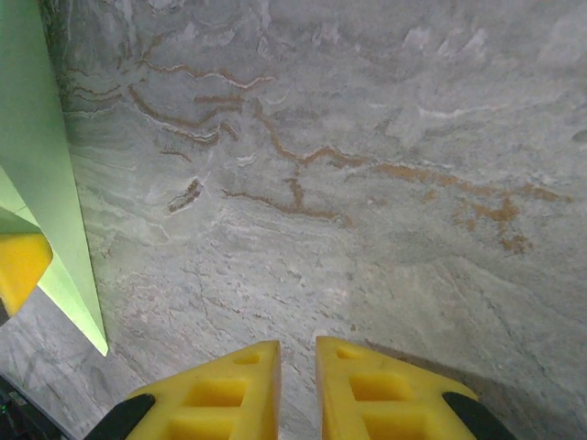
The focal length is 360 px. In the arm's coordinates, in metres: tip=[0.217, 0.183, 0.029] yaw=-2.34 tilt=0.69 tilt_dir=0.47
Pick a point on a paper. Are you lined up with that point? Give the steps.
Paper: pixel (38, 183)
Going straight down, the gripper lands at: (332, 329)
Gap right in the picture: about -0.144 m
Gap up in the picture: about 0.038 m
Picture right, in the arm's axes = (cos(yaw), sin(yaw)) = (cos(-2.34), sin(-2.34)) = (-0.696, -0.718)
Picture up, in the arm's axes = (-sin(yaw), cos(yaw)) = (0.718, -0.696)
Move = gap right * picture right + gap up * picture up = -0.144 * (-0.696, -0.718) + 0.038 * (0.718, -0.696) = (0.128, 0.077) m
Target = tip + move = (0.217, 0.183) + (0.128, 0.077) = (0.345, 0.260) m
Length of the move = sqrt(0.128^2 + 0.077^2) = 0.149 m
Lined up (within 0.02 m)? 0.149 >= 0.02, so no
